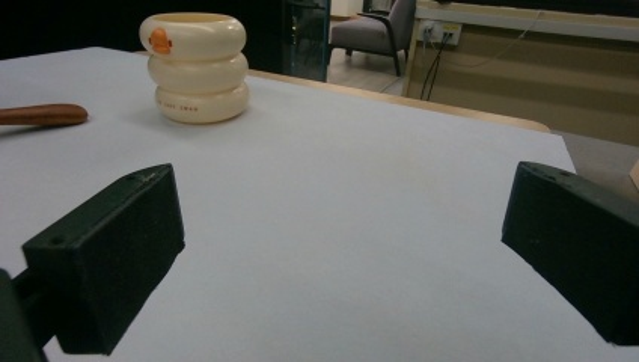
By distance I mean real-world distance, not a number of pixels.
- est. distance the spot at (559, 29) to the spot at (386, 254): 56.2 in
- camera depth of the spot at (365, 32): 128.8 in
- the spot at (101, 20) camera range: 38.3 in
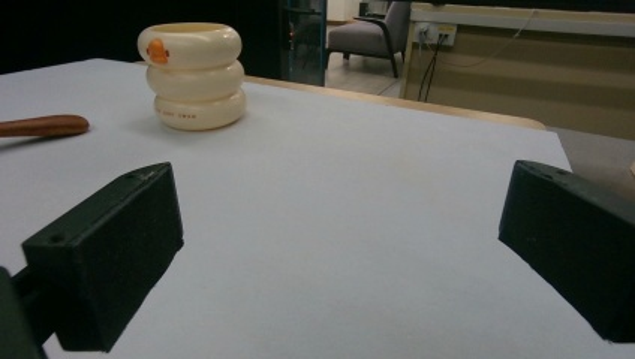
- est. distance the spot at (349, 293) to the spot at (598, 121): 61.0 in
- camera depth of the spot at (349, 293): 6.9 in
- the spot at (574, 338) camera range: 6.1 in
